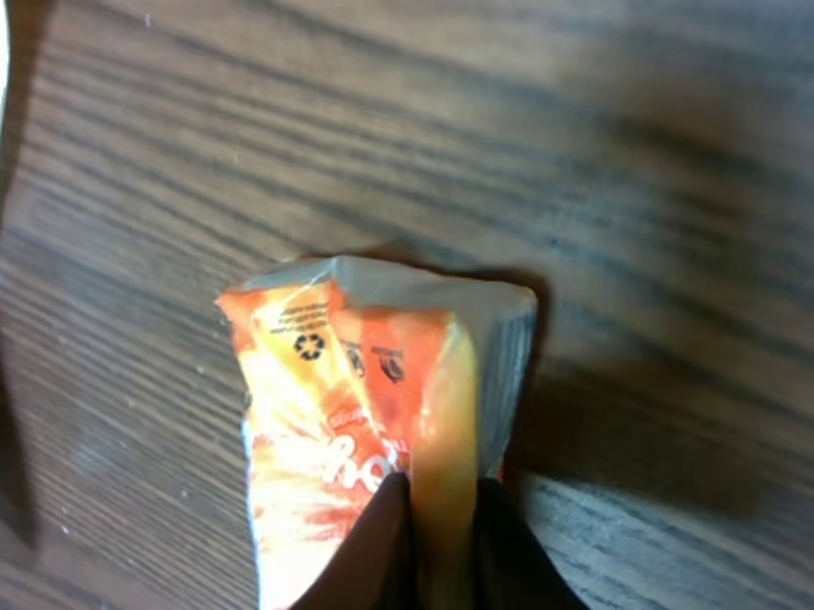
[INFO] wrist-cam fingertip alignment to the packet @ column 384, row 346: left: 1.0 centimeters and up: 2.9 centimeters
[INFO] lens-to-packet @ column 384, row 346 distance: 8.6 centimeters
